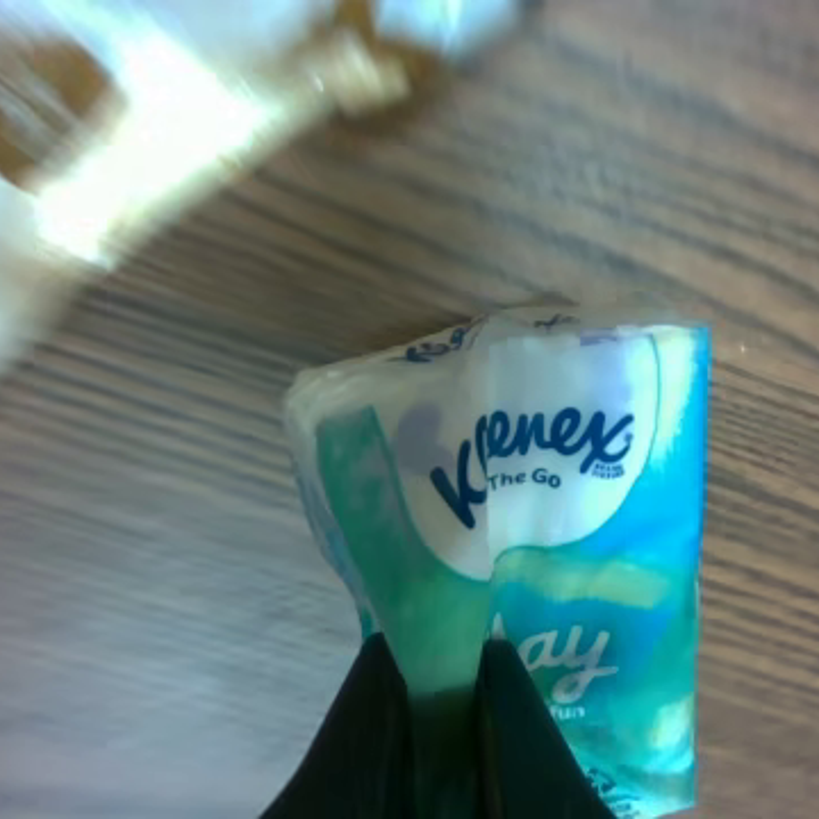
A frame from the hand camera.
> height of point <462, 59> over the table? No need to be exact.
0cm
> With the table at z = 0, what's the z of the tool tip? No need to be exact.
5cm
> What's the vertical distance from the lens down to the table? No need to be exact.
14cm
